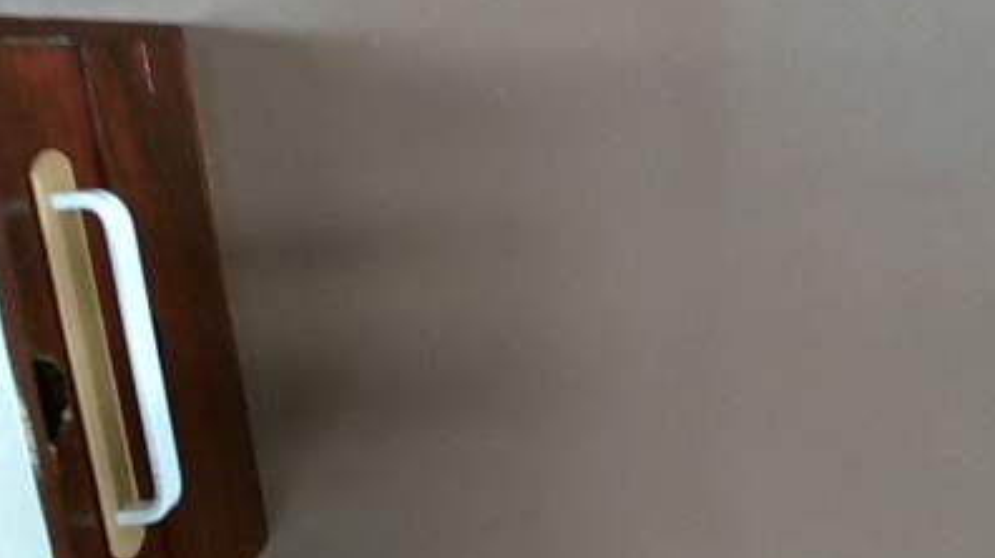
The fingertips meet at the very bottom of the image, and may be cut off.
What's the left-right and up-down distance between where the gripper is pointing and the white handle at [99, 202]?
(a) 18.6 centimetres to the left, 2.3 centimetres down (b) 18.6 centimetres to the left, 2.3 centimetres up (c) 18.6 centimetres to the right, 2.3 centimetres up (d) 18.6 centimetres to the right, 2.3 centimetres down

b

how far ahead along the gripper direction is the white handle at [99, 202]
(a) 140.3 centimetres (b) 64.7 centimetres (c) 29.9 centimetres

c

